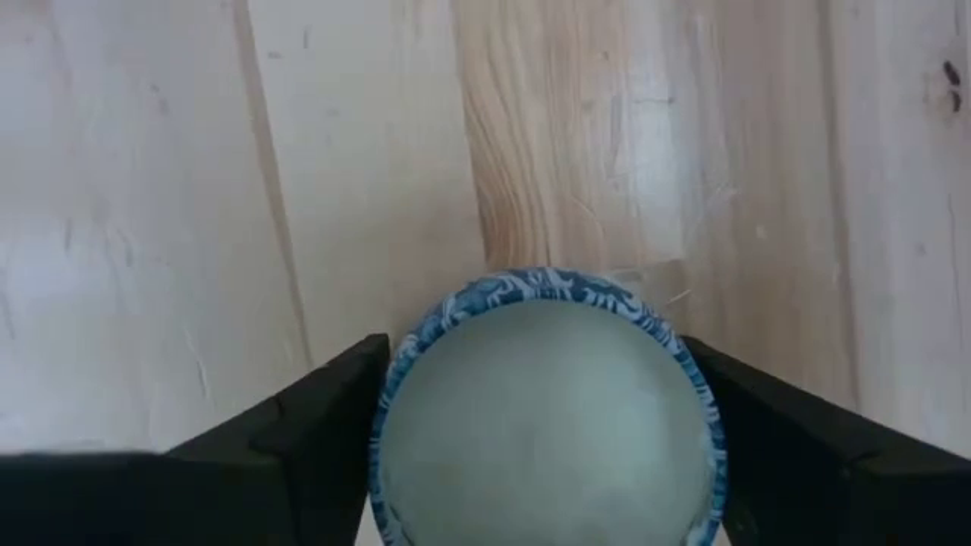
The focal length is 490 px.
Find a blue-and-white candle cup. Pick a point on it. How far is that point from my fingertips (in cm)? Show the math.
Where the fingertips would meet: pixel (533, 358), depth ≈ 10.9 cm
Blue-and-white candle cup: pixel (548, 439), depth ≈ 7.7 cm
Ahead = object depth - fingertip depth = 7.7 - 10.9 = -3.2 cm
Right of the fingertips ≈ -0.1 cm
Down from the fingertips ≈ 0.7 cm
Distance = √(ahead² + right² + down²) = √((-3.2)² + (-0.1)² + 0.7²) = 3.3 cm
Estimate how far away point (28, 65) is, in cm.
11.2
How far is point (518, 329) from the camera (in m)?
0.076
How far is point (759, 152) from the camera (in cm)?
10.5
